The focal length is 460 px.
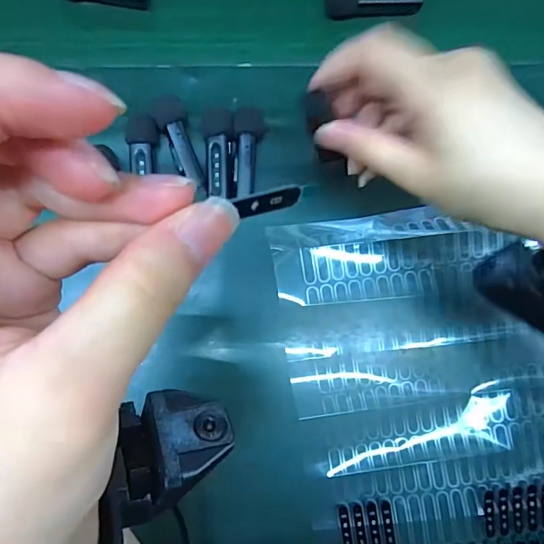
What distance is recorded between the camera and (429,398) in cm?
31.1

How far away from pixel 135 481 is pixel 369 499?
20.1cm

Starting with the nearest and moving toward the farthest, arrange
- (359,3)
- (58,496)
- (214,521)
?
(58,496) < (214,521) < (359,3)

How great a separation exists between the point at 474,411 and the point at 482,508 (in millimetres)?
60

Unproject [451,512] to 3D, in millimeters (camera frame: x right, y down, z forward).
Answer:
(113, 154, 298)

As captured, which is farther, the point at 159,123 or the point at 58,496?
the point at 159,123

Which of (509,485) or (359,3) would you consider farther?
(359,3)

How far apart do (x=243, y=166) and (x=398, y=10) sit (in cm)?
15.7

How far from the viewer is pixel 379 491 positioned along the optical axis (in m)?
0.298

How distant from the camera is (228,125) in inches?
12.10

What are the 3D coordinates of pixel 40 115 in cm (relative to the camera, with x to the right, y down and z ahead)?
(-3.8, -2.5, 7.3)

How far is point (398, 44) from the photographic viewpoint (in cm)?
20.8

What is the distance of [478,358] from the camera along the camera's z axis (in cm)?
32.2

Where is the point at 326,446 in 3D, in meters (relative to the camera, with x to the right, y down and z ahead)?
(0.034, 0.115, 0.299)

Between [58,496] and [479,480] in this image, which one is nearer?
[58,496]

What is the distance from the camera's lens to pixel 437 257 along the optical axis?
12.16 inches

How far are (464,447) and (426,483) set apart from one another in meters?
0.034

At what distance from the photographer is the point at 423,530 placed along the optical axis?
297mm

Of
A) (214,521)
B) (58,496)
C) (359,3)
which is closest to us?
(58,496)

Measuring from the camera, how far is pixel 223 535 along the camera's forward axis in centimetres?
29.1

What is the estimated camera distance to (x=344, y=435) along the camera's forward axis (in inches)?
11.85

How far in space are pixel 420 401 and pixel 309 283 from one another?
0.108 metres

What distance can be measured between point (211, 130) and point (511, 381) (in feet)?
0.836
